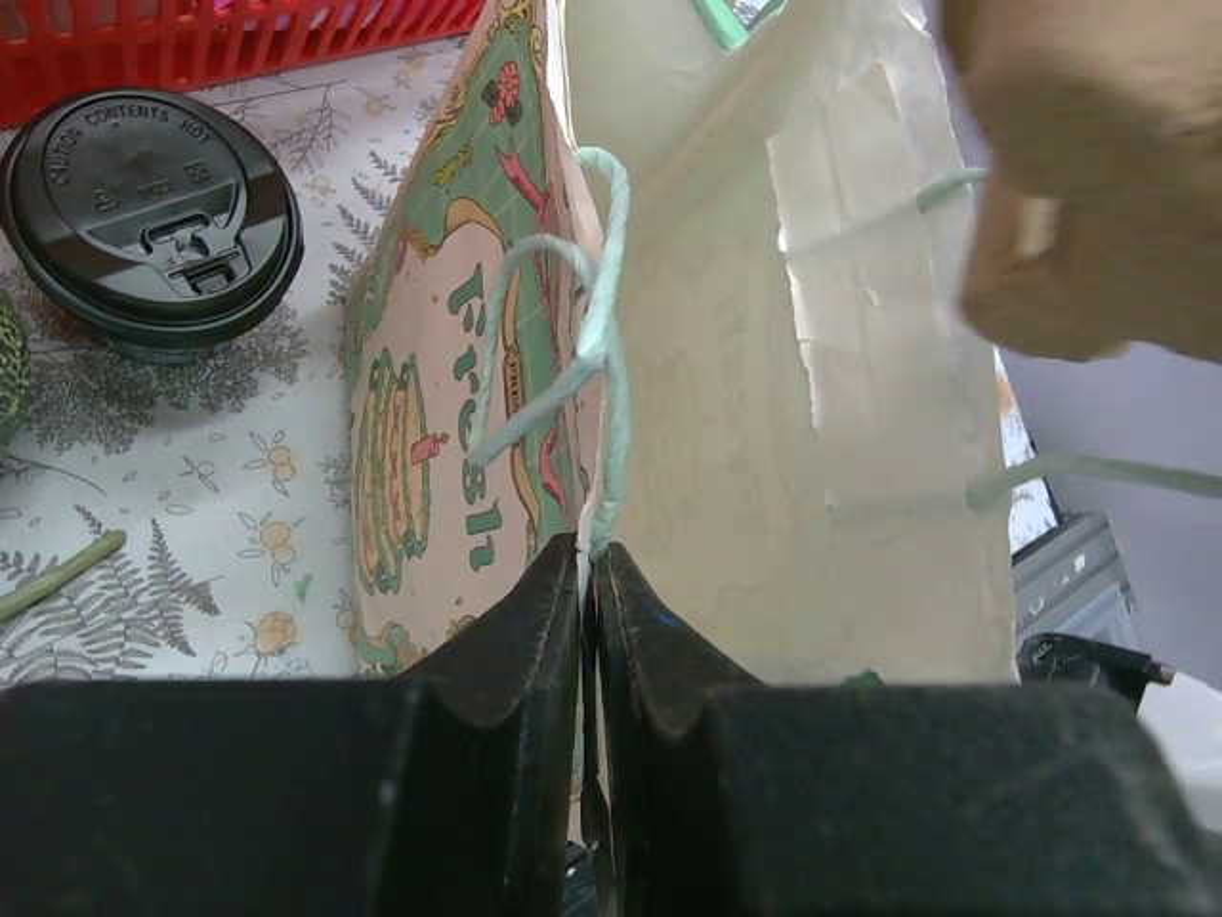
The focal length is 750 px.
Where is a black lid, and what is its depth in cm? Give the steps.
Location: (149, 214)
Edges: (83, 317), (218, 113)
Span in the image = sqrt((218 - 83)**2 + (317 - 113)**2) = 245 px
Physical span ~ 8.5 cm
Distance from the camera = focal length * physical span / span in the image = 750 * 8.5 / 245 = 26.0 cm
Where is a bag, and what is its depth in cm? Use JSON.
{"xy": [816, 396], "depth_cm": 23.0}
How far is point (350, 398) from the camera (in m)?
0.346
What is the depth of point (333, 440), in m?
0.360
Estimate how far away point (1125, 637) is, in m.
0.654
